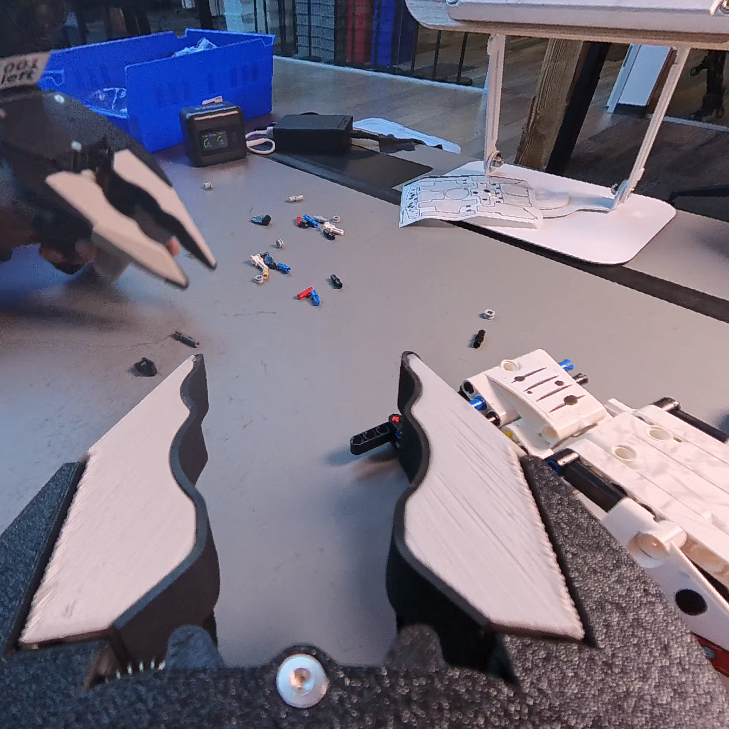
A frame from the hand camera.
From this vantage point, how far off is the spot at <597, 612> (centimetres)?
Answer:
approximately 6.5 centimetres
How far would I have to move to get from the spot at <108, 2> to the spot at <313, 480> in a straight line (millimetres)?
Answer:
approximately 4034 millimetres
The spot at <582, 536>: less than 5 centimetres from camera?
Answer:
no
